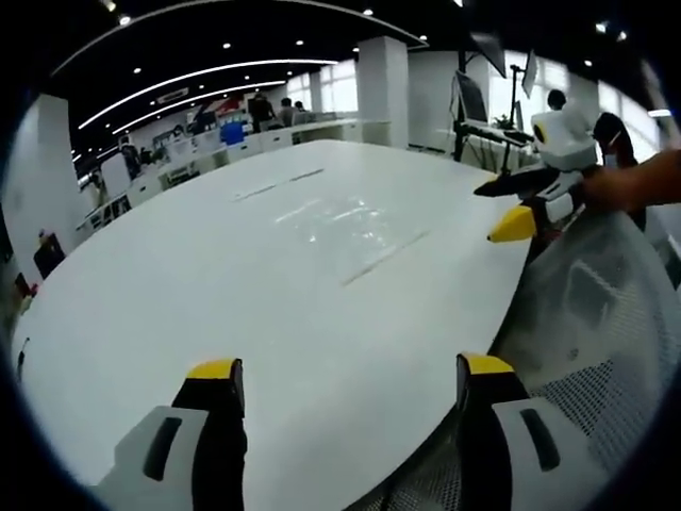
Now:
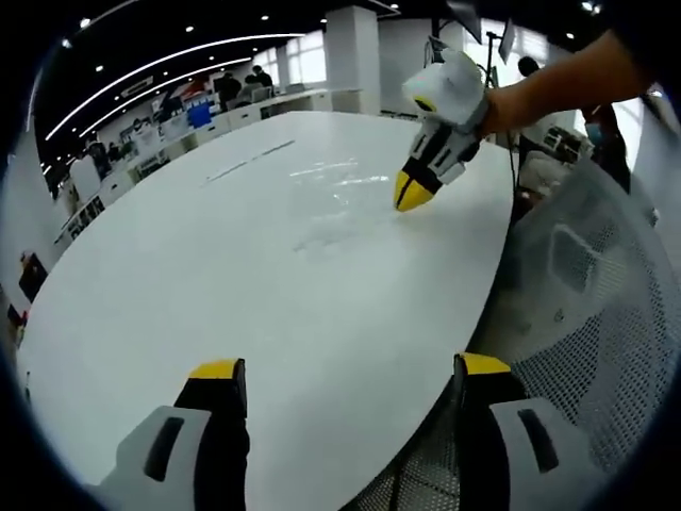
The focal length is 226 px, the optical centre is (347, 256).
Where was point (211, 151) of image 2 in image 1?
[240, 171]
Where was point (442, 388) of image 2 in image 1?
[448, 410]
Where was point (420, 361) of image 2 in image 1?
[430, 384]
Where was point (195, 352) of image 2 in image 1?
hidden
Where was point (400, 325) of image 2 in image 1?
[414, 349]
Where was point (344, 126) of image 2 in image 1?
[372, 158]
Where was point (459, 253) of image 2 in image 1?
[475, 286]
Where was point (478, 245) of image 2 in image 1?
[494, 279]
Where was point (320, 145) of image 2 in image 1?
[349, 175]
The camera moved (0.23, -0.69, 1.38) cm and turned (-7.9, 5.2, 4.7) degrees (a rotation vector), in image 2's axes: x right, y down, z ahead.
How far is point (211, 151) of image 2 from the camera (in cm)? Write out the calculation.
In image 1: (240, 171)
Lens distortion: too large to triangulate
Estimated depth ≈ 68.9 cm
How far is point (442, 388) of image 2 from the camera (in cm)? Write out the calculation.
In image 1: (448, 410)
Lens distortion: too large to triangulate
Estimated depth ≈ 14.3 cm
